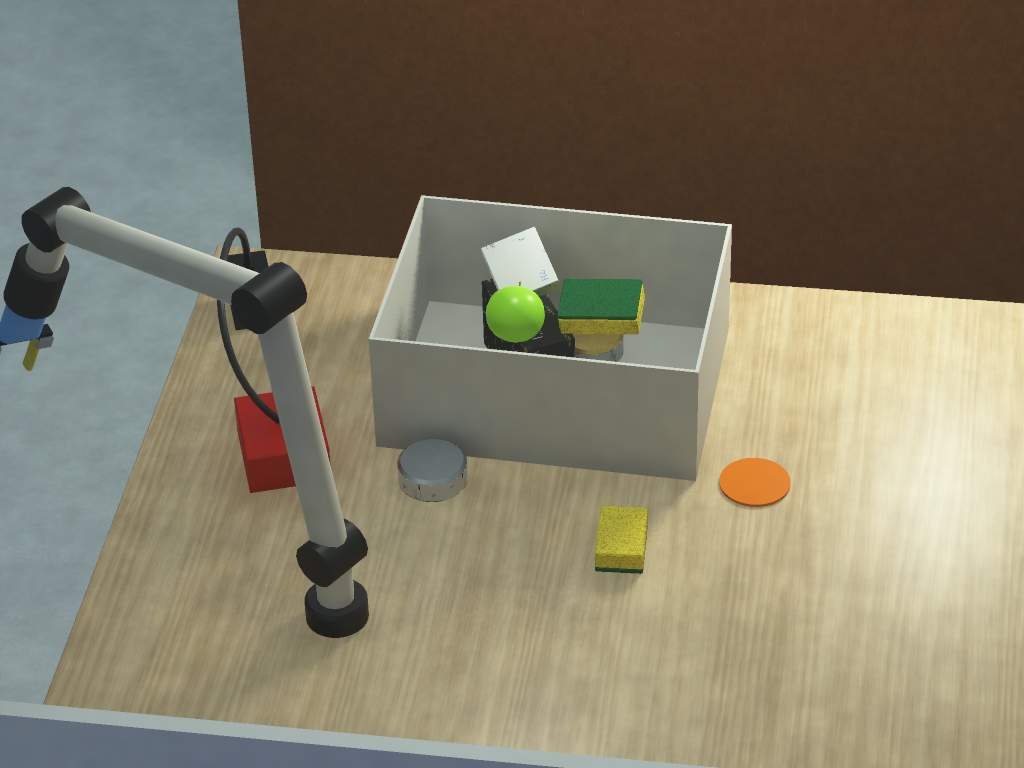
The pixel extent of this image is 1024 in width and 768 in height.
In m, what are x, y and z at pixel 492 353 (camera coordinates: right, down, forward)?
(-0.023, -0.036, 3.490)

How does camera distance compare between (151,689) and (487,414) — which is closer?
(151,689)

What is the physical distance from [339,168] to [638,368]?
85.3 cm

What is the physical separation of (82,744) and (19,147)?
2781 mm

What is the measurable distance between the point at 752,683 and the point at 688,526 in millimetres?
272

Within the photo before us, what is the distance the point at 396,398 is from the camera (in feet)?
11.69

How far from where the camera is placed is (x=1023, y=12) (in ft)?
12.58

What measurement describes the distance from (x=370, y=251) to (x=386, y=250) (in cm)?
2.4

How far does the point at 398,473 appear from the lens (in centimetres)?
354.4

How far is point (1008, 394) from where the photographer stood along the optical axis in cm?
367.0

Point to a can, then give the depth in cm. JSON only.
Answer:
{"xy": [432, 470], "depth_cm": 352.9}

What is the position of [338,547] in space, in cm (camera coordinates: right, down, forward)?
(-19.6, 18.4, 329.2)

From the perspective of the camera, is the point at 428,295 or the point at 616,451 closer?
the point at 616,451

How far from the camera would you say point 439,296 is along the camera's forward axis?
3833 millimetres

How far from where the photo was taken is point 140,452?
11.880 feet

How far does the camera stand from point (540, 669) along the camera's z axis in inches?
130.36

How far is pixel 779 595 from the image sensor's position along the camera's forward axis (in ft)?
11.14
